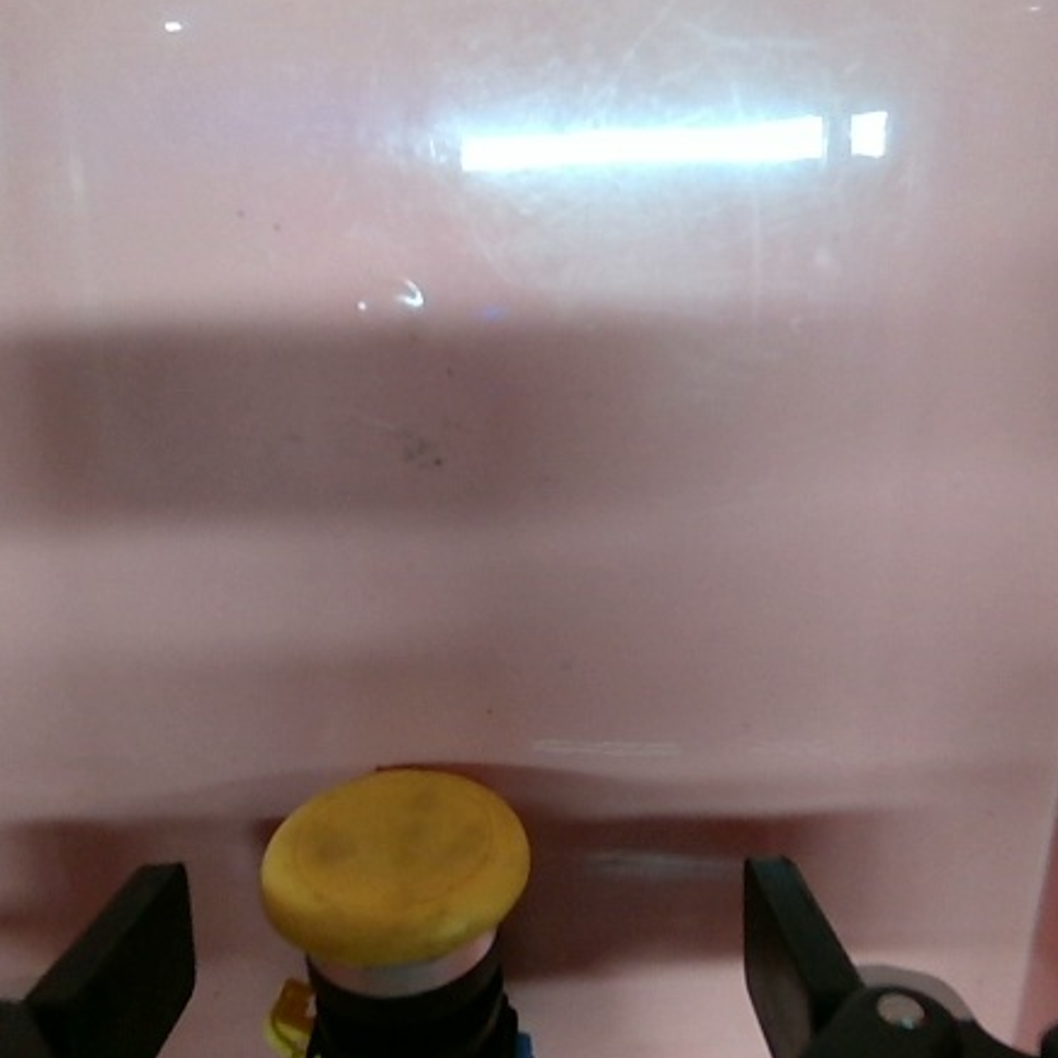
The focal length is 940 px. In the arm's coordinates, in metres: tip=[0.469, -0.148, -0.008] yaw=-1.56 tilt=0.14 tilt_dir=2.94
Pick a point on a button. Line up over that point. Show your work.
Button: at (395, 869)
Where the gripper would land: (469, 879)
Error right in the image ≈ -0.009 m
Error up in the image ≈ 0.016 m
Image right, in the arm's axes = (cos(yaw), sin(yaw)) = (cos(-1.56), sin(-1.56)) = (0.011, -1.000)
Image up, in the arm's axes = (-sin(yaw), cos(yaw)) = (1.000, 0.011)
Move = error right × image right + error up × image up = -0.009 × (0.011, -1.000) + 0.016 × (1.000, 0.011) = (0.016, 0.009) m
New position = tip + move = (0.469, -0.148) + (0.016, 0.009) = (0.485, -0.139) m
Length of the move = √(0.016² + 0.009²) = 0.018 m
Already lined up (within 0.02 m)? 0.018 < 0.02, so yes
